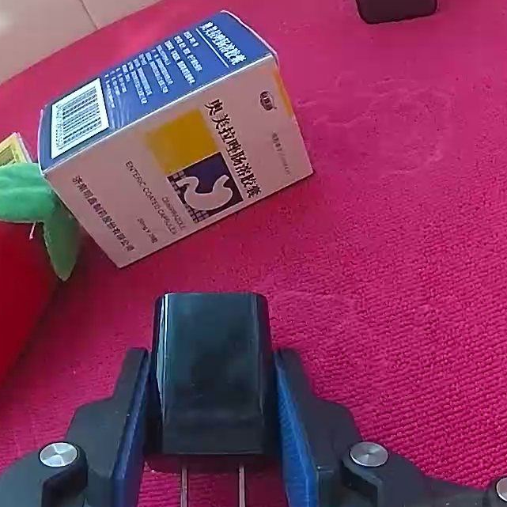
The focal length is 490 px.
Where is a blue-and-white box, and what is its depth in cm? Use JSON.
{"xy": [186, 134], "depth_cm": 14.6}
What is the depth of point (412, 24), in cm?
20.9
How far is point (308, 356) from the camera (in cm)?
12.9
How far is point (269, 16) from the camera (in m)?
0.265
